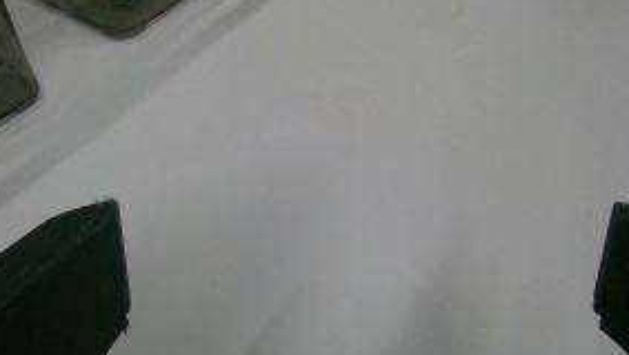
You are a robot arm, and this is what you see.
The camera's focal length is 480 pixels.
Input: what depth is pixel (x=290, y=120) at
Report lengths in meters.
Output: Approximately 0.193m.
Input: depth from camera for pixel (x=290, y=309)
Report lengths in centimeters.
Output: It's roughly 14.3cm from the lens.
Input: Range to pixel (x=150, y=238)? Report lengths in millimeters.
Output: The depth is 154mm.
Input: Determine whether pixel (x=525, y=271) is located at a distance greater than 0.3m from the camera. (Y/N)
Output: N
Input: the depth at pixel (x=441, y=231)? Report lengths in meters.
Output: Looks like 0.165m.
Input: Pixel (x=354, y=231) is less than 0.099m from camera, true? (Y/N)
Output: N
